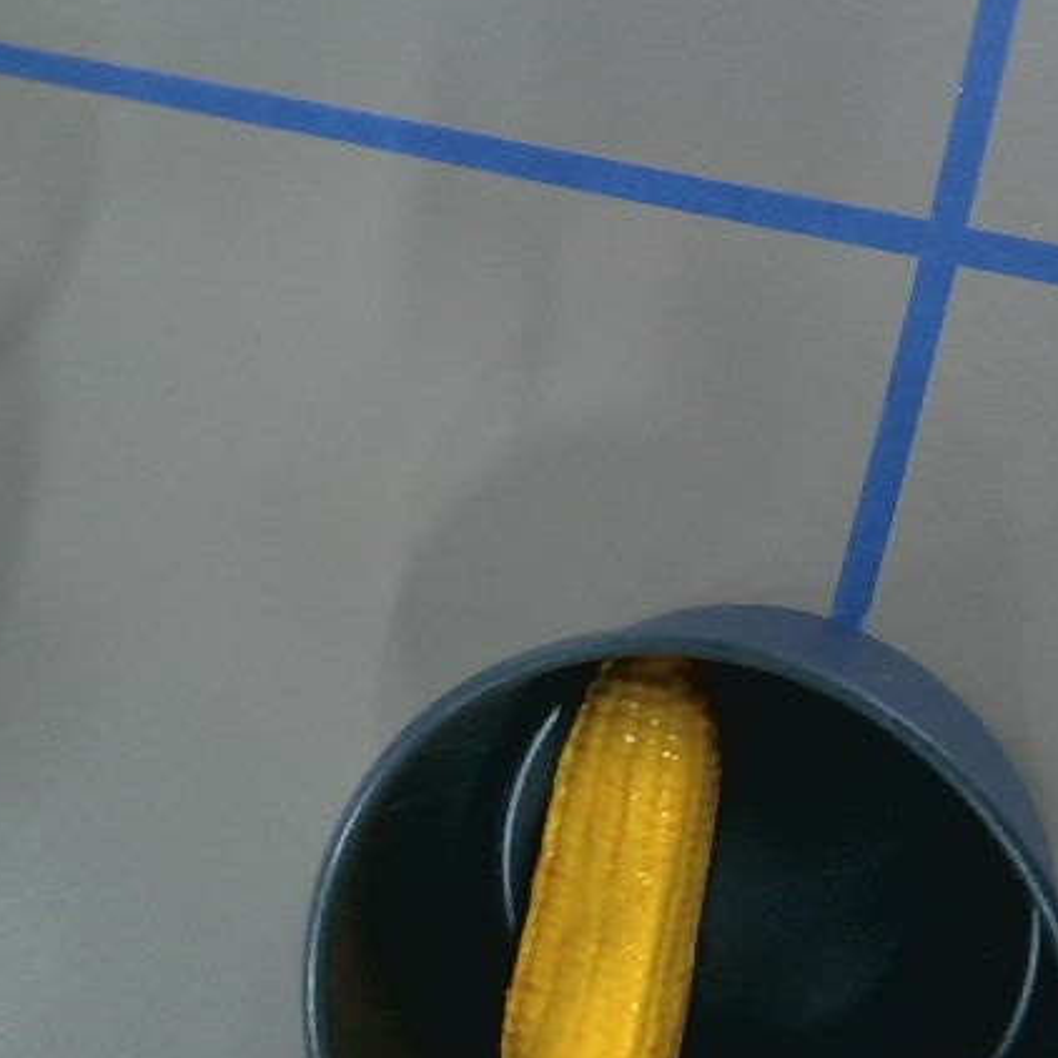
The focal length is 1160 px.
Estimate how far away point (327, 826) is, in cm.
35.9
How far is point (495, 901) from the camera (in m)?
0.333
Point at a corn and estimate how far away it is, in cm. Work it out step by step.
Pixel: (600, 981)
Edges: (541, 852), (704, 876)
Apparent size = √((704 − 541)² + (876 − 852)²) = 165 px
Real size ≈ 4.2 cm
Depth = focal length × real size / apparent size = 1160 × 4.2 / 165 = 29.5 cm
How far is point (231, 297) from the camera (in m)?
0.364
